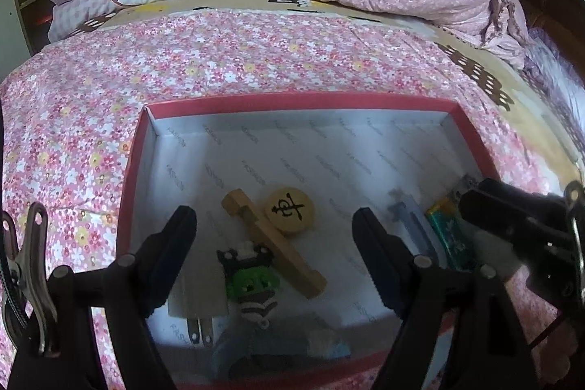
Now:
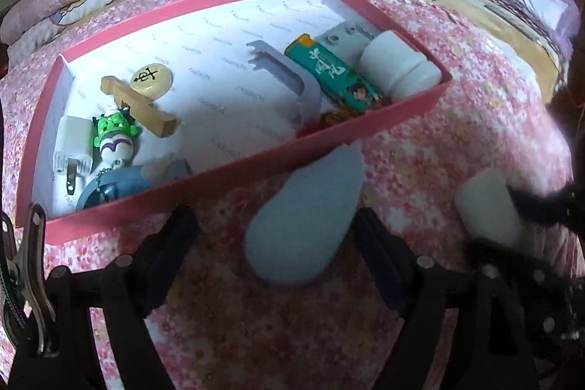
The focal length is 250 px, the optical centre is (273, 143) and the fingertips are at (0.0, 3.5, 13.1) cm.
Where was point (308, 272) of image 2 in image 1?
out of view
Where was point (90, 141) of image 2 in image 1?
[225, 293]
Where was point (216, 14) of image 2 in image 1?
[350, 116]
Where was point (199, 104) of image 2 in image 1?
[346, 262]
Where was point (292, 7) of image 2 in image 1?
[417, 124]
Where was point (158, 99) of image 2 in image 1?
[298, 240]
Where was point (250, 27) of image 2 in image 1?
[384, 147]
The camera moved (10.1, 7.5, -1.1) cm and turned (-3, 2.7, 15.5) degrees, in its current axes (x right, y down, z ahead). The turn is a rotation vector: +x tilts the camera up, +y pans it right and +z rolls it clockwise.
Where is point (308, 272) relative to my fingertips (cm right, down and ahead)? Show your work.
In image 1: out of view, so can't triangulate
Depth by eye ≈ 9.6 cm
Right of the camera ≈ 1.5 cm
Down from the camera ≈ 5.5 cm
Offset = (right, down, depth) − fingertips = (1.5, 5.5, 9.6) − (0.0, 3.5, 13.1) = (1.5, 2.0, -3.5) cm
Between the fingers? maybe
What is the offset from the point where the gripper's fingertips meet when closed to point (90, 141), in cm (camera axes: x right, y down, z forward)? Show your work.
In image 1: (225, 293)
Lens distortion: too large to triangulate
Depth by eye ≈ 12.1 cm
Right of the camera ≈ -11.0 cm
Down from the camera ≈ -0.1 cm
Offset = (right, down, depth) − fingertips = (-11.0, -0.1, 12.1) − (0.0, 3.5, 13.1) = (-11.0, -3.6, -1.0) cm
Between the fingers? no
